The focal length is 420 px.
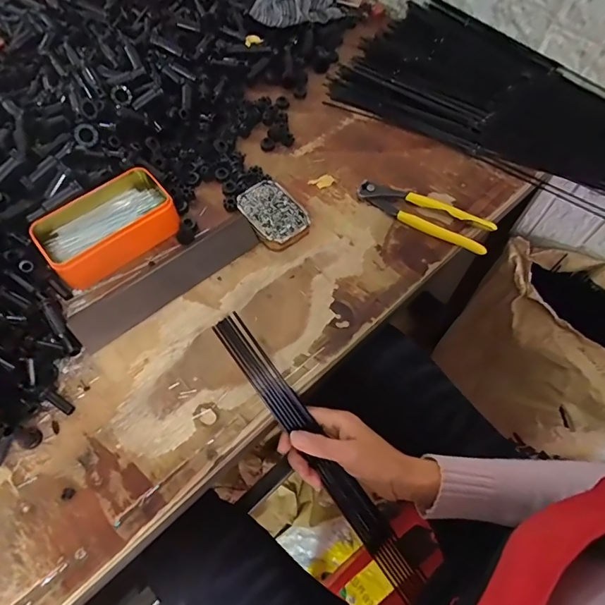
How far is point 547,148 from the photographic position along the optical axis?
0.57 meters

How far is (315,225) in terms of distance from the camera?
0.51 m

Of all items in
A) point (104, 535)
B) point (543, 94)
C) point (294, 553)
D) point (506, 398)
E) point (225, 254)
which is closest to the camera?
point (104, 535)

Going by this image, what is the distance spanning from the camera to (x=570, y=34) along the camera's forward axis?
0.53m

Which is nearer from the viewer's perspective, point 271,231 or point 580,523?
point 580,523

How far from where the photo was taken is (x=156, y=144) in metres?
0.53

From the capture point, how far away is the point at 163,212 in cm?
48.2

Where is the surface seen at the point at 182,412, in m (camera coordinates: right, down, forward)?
(-0.116, 0.106, 0.409)

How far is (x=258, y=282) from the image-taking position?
1.574 ft

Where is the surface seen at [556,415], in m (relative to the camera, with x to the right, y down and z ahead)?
(0.364, 0.162, 0.607)

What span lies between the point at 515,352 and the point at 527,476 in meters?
0.29

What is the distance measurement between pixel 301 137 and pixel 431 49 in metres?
0.23

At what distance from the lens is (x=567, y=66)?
54.7 cm

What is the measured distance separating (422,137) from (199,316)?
374mm

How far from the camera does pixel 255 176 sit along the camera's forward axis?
1.732 ft

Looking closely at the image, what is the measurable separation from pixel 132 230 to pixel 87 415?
0.20 metres

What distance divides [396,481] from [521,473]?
129 mm

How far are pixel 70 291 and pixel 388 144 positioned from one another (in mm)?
431

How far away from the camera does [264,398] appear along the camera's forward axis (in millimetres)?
402

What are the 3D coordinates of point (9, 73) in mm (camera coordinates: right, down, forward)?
(-417, -326, 604)

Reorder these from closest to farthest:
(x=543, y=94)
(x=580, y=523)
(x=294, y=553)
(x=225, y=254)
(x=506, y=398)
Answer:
(x=580, y=523)
(x=225, y=254)
(x=543, y=94)
(x=506, y=398)
(x=294, y=553)

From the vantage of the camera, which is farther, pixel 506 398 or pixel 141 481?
pixel 506 398

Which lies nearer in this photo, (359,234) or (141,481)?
(141,481)
